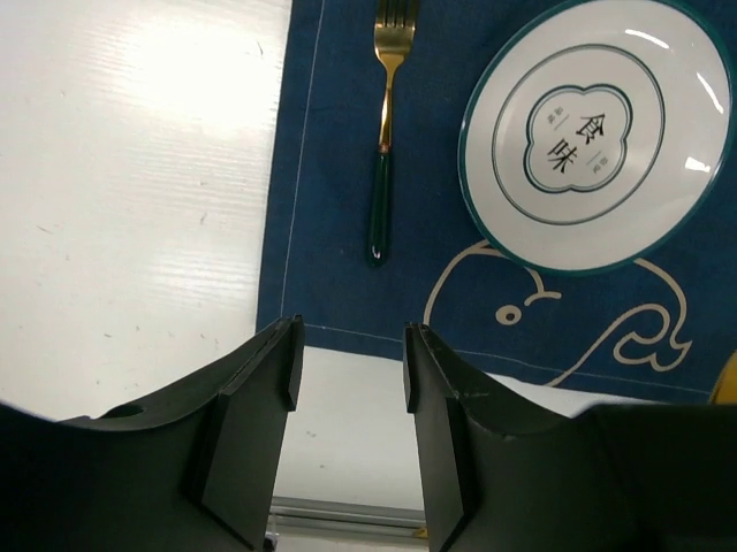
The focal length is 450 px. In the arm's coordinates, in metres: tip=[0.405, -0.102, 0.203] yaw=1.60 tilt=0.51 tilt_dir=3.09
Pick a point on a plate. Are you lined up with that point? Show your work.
Plate: pixel (597, 127)
Where the gripper would land: (349, 209)
Offset right in the image ~ 0.166 m
Offset up in the image ~ 0.057 m
Image right, in the arm's axes = (cos(yaw), sin(yaw)) = (cos(1.60), sin(1.60)) = (-0.029, 1.000)
Image up, in the arm's axes = (-sin(yaw), cos(yaw)) = (-1.000, -0.029)
Move = offset right * image right + offset up * image up = 0.166 * (-0.029, 1.000) + 0.057 * (-1.000, -0.029) = (-0.062, 0.164) m
New position = tip + move = (0.405, -0.102) + (-0.062, 0.164) = (0.343, 0.062) m
Distance to move = sqrt((-0.062)**2 + 0.164**2) = 0.175 m
Lined up (within 0.02 m)? 0.175 >= 0.02, so no
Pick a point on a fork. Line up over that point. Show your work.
Fork: pixel (393, 29)
Where the gripper would land: (349, 209)
Offset right in the image ~ 0.027 m
Offset up in the image ~ 0.114 m
Image right, in the arm's axes = (cos(yaw), sin(yaw)) = (cos(1.60), sin(1.60)) = (-0.029, 1.000)
Image up, in the arm's axes = (-sin(yaw), cos(yaw)) = (-1.000, -0.029)
Move = offset right * image right + offset up * image up = 0.027 * (-0.029, 1.000) + 0.114 * (-1.000, -0.029) = (-0.115, 0.024) m
New position = tip + move = (0.405, -0.102) + (-0.115, 0.024) = (0.290, -0.078) m
Distance to move = sqrt((-0.115)**2 + 0.024**2) = 0.117 m
Already lined up (within 0.02 m)? 0.117 >= 0.02, so no
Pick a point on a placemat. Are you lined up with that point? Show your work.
Placemat: pixel (646, 328)
Where the gripper would land: (349, 209)
Offset right in the image ~ 0.240 m
Offset up in the image ~ -0.099 m
Image right, in the arm's axes = (cos(yaw), sin(yaw)) = (cos(1.60), sin(1.60)) = (-0.029, 1.000)
Image up, in the arm's axes = (-sin(yaw), cos(yaw)) = (-1.000, -0.029)
Move = offset right * image right + offset up * image up = 0.240 * (-0.029, 1.000) + (-0.099) * (-1.000, -0.029) = (0.092, 0.243) m
New position = tip + move = (0.405, -0.102) + (0.092, 0.243) = (0.497, 0.141) m
Distance to move = sqrt(0.092**2 + 0.243**2) = 0.260 m
Lined up (within 0.02 m)? 0.260 >= 0.02, so no
